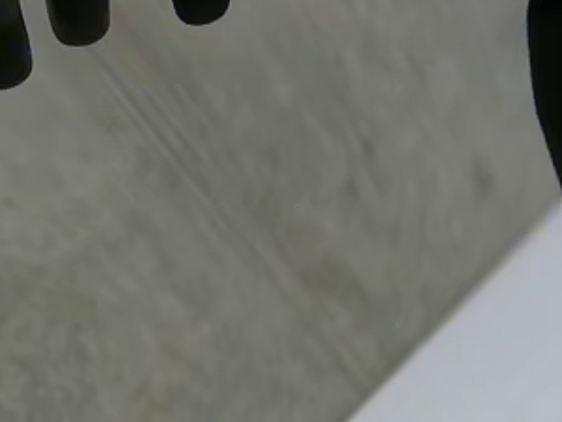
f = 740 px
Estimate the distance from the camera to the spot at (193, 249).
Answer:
about 0.591 m
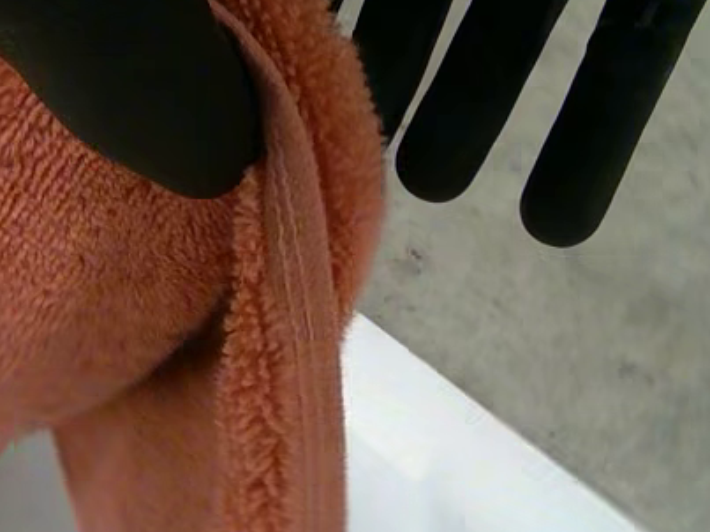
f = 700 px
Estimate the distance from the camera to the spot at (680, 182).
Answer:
about 0.548 m
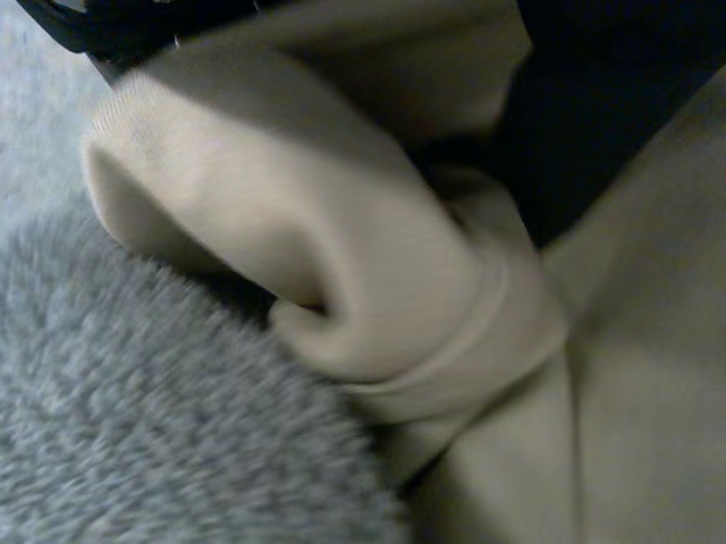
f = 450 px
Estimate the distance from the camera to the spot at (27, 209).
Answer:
about 0.398 m
